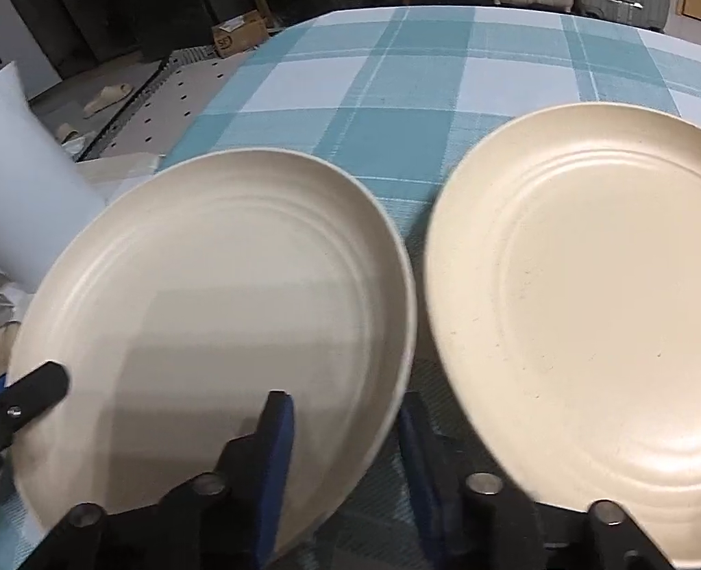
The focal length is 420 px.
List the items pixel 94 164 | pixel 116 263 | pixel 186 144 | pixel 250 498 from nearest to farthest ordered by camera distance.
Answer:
1. pixel 250 498
2. pixel 116 263
3. pixel 186 144
4. pixel 94 164

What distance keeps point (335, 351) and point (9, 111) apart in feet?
1.142

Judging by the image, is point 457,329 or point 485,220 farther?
point 485,220

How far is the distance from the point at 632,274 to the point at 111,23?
261.8 centimetres

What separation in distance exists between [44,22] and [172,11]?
3.706 feet

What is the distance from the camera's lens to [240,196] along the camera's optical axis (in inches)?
7.96

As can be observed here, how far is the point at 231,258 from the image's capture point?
0.617 feet

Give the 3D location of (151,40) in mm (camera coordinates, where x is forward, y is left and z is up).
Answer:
(1771, 1041, 1305)

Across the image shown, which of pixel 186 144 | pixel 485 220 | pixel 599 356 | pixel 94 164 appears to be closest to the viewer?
pixel 599 356

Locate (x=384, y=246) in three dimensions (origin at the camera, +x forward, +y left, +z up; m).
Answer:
(0.159, -0.013, 0.014)

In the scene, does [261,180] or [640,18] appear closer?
[261,180]

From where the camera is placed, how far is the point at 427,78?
26.1 cm

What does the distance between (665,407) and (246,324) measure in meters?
0.172

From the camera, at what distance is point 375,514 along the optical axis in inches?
5.15

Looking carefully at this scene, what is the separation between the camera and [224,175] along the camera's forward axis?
0.660 ft

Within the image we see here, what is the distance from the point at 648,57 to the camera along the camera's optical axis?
0.245 meters

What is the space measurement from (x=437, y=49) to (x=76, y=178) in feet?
1.135

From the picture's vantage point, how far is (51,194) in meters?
0.315

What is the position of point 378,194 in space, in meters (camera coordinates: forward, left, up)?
(0.209, -0.014, 0.045)

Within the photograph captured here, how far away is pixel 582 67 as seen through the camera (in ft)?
0.798

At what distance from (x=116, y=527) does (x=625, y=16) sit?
184.3 centimetres

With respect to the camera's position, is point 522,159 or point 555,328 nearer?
point 555,328

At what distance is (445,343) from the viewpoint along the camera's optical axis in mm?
133
